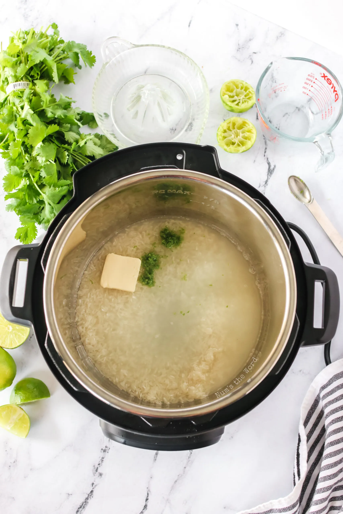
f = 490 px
Q1. Tell me the width of the rice in water at 172,315 in the real world. [centimeters]
A1. My estimate is 20.9 centimetres.

Q2. Am I right that the pat of butter at 120,272 is wider than 2 centimetres? Yes or no?
A2. Yes.

Q3. What is the maximum extent of the pot side handle at 328,305 in centimeters?
A3. 7.8 centimetres end to end.

Q4. What is the distance between the camera and the pat of butter at 120,272 in centimeters?
A4. Somewhere near 54.3 centimetres.

